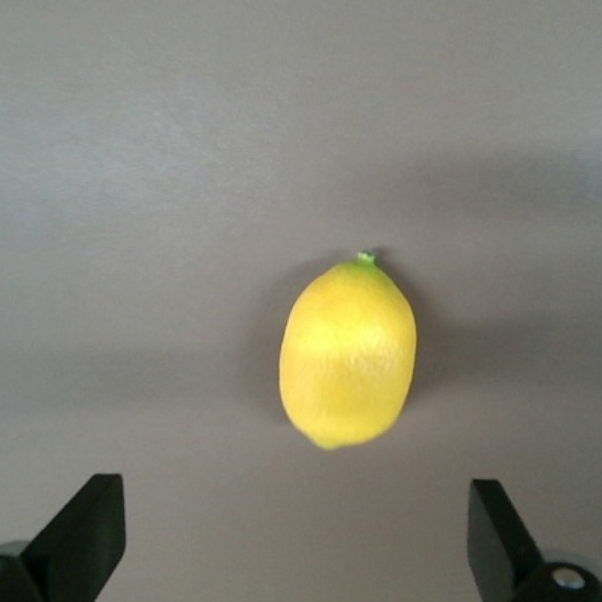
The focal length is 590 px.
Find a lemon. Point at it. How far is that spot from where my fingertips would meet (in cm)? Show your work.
Where the fingertips would meet: pixel (297, 508), depth ≈ 16.4 cm
Lemon: pixel (347, 354), depth ≈ 25.2 cm
Ahead = object depth − fingertip depth = 25.2 − 16.4 = 8.8 cm
Right of the fingertips ≈ 1.6 cm
Down from the fingertips ≈ -3.3 cm
Straight-line distance = √(ahead² + right² + down²) = √(8.8² + 1.6² + (-3.3)²) = 9.5 cm
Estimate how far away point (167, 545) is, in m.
0.334
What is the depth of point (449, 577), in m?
0.332
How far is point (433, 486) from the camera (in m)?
0.322
